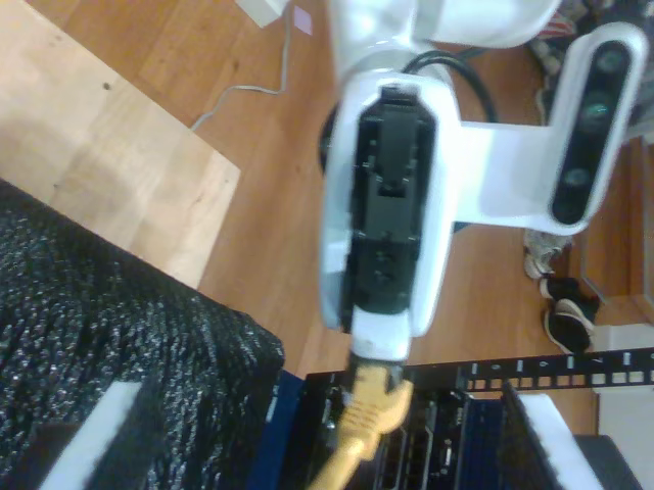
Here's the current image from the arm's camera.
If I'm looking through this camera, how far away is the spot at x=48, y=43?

Depth: 61.7cm.

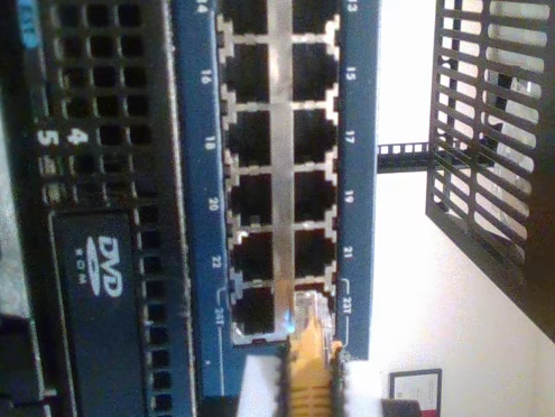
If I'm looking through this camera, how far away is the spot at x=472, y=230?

Depth: 50.5cm.

